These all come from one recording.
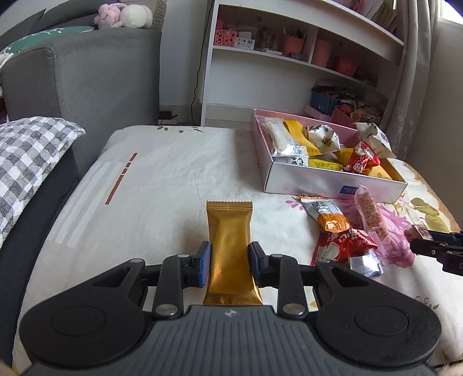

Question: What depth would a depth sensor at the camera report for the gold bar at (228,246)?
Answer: 5.8 inches

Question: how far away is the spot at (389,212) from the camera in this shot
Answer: 11.0 inches

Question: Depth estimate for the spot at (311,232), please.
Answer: 9.2 inches

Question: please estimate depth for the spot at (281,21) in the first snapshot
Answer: 31.9 inches

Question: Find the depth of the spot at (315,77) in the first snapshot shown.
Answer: 42.0 inches

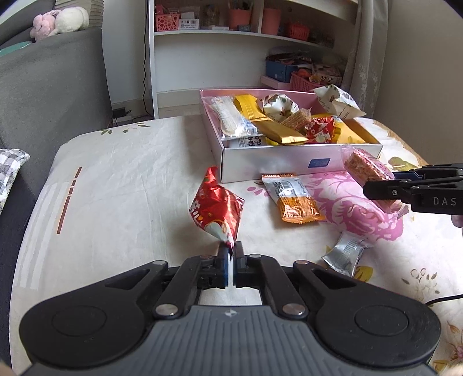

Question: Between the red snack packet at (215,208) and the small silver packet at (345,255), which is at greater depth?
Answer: The small silver packet

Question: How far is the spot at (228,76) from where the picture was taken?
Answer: 43.3 inches

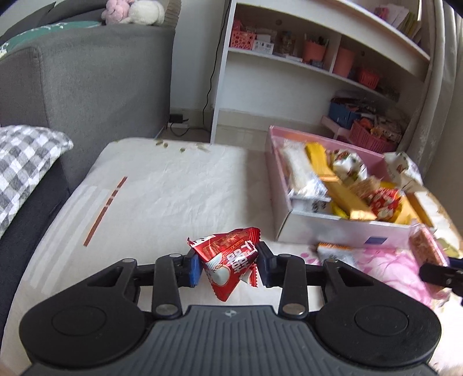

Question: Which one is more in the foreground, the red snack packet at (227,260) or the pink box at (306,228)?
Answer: The red snack packet

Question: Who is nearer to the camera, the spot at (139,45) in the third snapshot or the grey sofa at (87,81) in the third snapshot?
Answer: The grey sofa at (87,81) in the third snapshot

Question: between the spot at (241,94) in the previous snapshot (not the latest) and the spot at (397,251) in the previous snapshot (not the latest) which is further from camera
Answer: The spot at (241,94) in the previous snapshot (not the latest)

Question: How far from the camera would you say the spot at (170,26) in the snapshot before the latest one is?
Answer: 26.8 inches

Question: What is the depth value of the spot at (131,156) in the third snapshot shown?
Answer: 11.4 inches

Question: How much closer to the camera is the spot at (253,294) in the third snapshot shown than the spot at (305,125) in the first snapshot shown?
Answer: 9.2 inches

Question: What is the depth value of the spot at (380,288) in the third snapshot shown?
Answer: 2.4 inches

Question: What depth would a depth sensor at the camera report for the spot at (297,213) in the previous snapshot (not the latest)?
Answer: 8.2 inches

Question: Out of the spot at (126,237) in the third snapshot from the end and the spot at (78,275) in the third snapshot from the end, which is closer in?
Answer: The spot at (78,275) in the third snapshot from the end

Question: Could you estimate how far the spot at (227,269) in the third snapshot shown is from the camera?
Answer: 5.0 inches

